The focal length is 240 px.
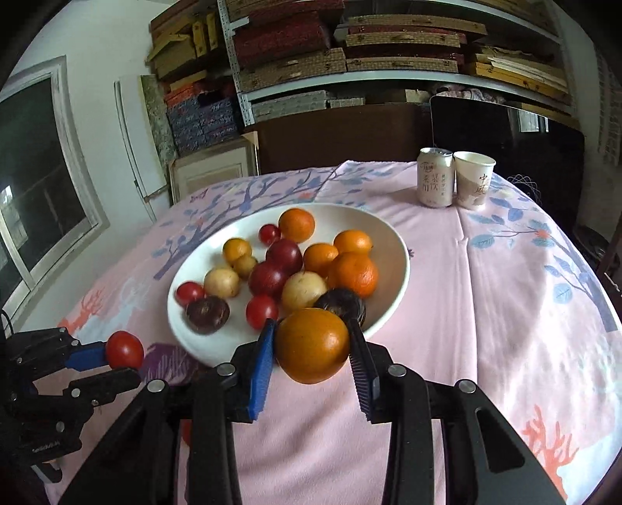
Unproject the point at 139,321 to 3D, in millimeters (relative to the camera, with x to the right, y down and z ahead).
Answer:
(-231, 76, 251)

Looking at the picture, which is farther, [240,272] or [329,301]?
[240,272]

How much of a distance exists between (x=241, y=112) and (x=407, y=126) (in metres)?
0.863

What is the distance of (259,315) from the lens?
0.637ft

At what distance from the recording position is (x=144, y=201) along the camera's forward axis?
1.179 m

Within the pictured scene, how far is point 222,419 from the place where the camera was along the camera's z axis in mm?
55

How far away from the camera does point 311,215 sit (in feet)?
1.096

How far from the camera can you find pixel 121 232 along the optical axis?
104.5cm

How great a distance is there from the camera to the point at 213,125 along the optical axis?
1183 mm

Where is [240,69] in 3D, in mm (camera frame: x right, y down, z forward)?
(-372, -1005, 885)

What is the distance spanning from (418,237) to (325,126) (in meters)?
0.954

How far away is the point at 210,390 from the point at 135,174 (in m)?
1.559

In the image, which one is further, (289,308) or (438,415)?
(289,308)

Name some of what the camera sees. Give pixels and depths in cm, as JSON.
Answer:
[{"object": "white bowl", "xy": [393, 241], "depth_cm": 24.2}, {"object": "orange", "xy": [312, 344], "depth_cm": 10.0}, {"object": "drink can", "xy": [435, 177], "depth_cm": 31.5}, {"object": "paper cup", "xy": [473, 179], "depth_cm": 28.7}]

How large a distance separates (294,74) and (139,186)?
109.0cm

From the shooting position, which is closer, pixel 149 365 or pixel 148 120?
pixel 149 365

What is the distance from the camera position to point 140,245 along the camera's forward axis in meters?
0.430

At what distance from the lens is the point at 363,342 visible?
0.323 ft
